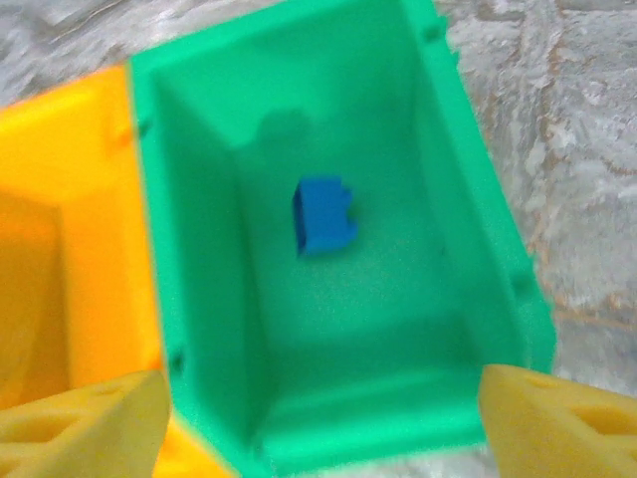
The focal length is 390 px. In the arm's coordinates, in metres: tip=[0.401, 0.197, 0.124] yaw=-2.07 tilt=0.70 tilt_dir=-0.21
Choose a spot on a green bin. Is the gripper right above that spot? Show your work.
Green bin: at (423, 199)
Spot straight below the gripper: (372, 356)
Error right in the picture: about 0.030 m
Error up in the picture: about 0.077 m
Picture right, in the arm's axes = (cos(yaw), sin(yaw)) = (cos(-2.07), sin(-2.07)) = (-0.479, -0.878)
Picture up, in the arm's axes = (-sin(yaw), cos(yaw)) = (0.878, -0.479)
Move = error right * picture right + error up * picture up = 0.030 * (-0.479, -0.878) + 0.077 * (0.878, -0.479) = (0.053, -0.063) m
Target = tip + move = (0.401, 0.197) + (0.053, -0.063) = (0.454, 0.134) m
Length of the move = sqrt(0.053^2 + (-0.063)^2) = 0.082 m
Lined up (within 0.02 m)? 0.082 >= 0.02, so no
